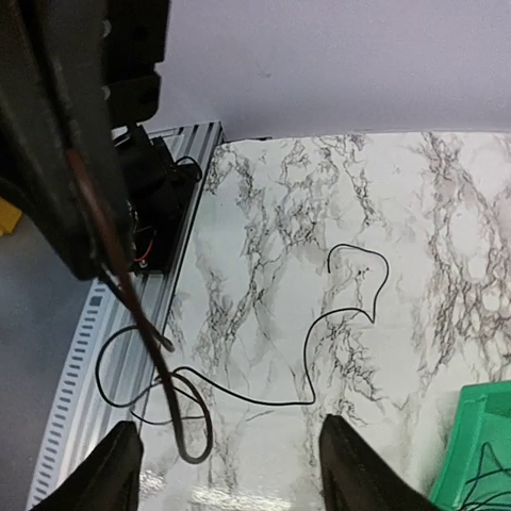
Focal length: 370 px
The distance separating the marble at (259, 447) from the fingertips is 0.250 m.
